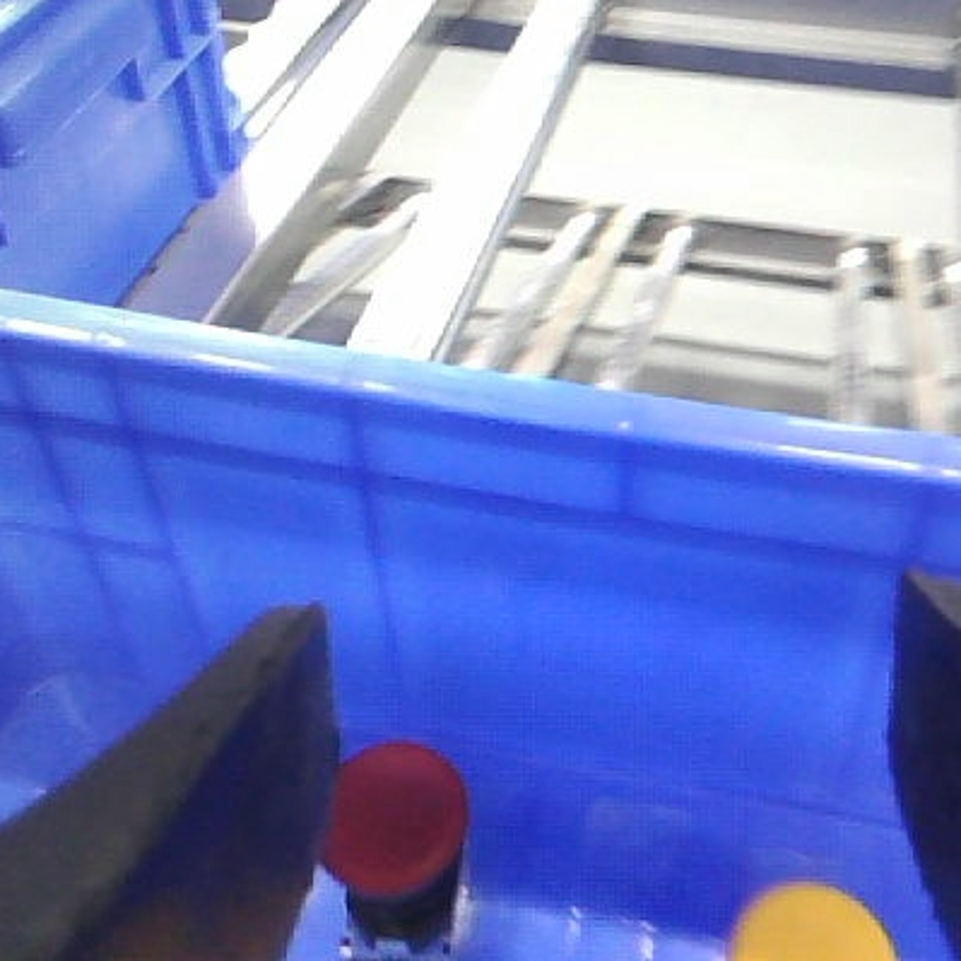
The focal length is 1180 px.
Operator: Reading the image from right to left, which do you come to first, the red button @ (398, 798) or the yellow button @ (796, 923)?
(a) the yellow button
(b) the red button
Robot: a
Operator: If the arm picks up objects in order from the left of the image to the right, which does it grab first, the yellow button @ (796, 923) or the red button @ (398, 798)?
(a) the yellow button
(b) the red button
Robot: b
